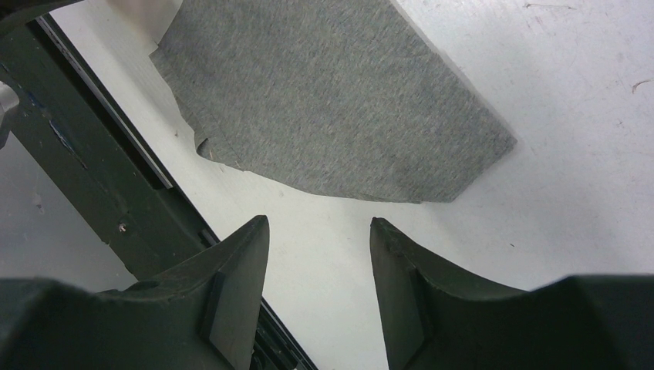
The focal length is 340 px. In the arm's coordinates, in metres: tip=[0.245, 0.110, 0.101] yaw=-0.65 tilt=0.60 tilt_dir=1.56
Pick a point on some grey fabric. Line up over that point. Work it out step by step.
Grey fabric: at (325, 104)
Spot straight below the gripper: (371, 161)
Gap right in the image ~ -0.033 m
Gap up in the image ~ 0.037 m
Image right, in the arm's axes = (cos(yaw), sin(yaw)) = (cos(-0.65), sin(-0.65)) = (0.796, -0.605)
Image up, in the arm's axes = (-sin(yaw), cos(yaw)) = (0.605, 0.796)
Move = gap right * image right + gap up * image up = -0.033 * (0.796, -0.605) + 0.037 * (0.605, 0.796) = (-0.004, 0.049) m
New position = tip + move = (0.245, 0.110) + (-0.004, 0.049) = (0.241, 0.159) m
Length of the move = sqrt((-0.004)**2 + 0.049**2) = 0.049 m
Already lined up (within 0.02 m)? 0.049 >= 0.02, so no
